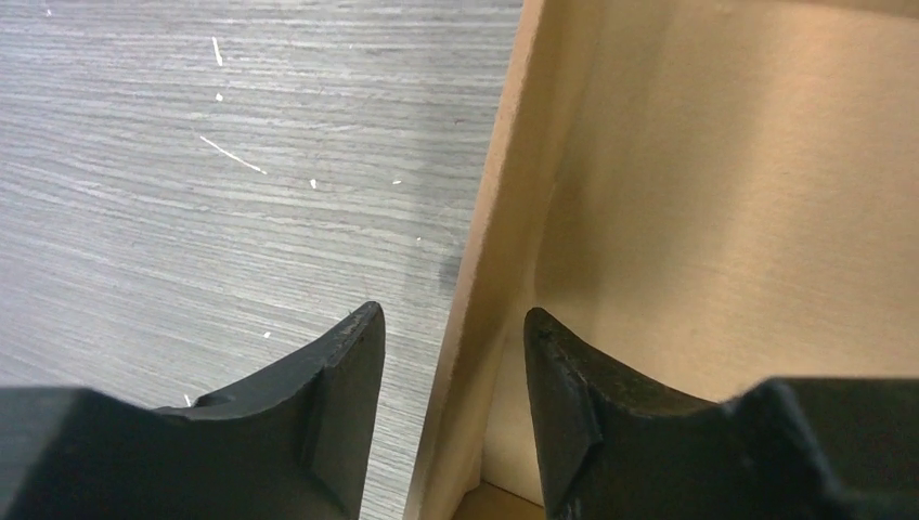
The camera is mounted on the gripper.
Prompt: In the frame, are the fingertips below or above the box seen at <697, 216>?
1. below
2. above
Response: 1. below

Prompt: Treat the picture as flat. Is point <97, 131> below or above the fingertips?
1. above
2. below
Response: 1. above

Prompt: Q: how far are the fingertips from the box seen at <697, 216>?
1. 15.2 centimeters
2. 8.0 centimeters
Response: 2. 8.0 centimeters

